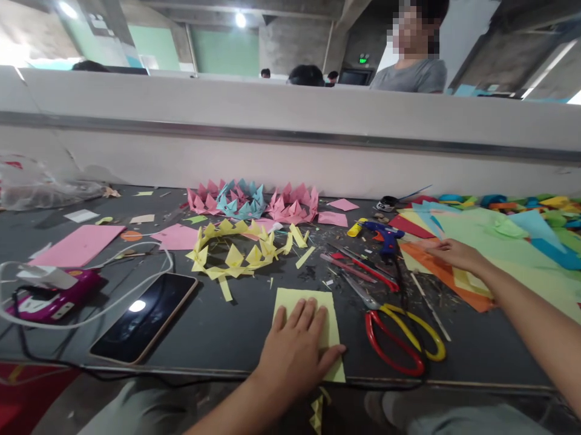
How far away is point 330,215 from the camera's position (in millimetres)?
597

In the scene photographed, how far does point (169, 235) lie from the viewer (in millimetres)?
457

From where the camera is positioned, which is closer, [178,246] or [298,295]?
[298,295]

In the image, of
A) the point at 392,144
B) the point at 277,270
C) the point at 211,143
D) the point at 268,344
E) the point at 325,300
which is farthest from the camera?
the point at 392,144

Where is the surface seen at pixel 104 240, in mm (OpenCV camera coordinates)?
(-429, 71, 427)

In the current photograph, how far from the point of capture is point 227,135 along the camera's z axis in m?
0.553

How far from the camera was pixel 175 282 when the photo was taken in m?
0.349

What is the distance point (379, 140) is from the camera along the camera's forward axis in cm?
59.8

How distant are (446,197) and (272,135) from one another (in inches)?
26.73

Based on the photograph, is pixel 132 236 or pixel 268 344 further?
pixel 132 236

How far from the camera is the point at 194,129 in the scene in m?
0.545

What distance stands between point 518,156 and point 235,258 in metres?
1.043

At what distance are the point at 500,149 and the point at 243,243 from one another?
3.112ft

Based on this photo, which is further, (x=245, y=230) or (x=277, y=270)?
(x=245, y=230)

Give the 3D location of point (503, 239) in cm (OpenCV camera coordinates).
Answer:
(60.5, 8.4, 56.7)

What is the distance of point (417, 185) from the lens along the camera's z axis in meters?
0.702

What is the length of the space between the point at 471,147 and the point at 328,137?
50.1 cm

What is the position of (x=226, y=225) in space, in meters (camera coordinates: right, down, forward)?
(-0.155, 0.026, 0.452)

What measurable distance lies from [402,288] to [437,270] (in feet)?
0.401

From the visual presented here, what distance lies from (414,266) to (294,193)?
407 millimetres

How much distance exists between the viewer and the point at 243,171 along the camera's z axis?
0.609 meters

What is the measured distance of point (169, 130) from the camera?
541mm

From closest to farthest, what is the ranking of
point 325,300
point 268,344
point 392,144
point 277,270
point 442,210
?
1. point 268,344
2. point 325,300
3. point 277,270
4. point 392,144
5. point 442,210
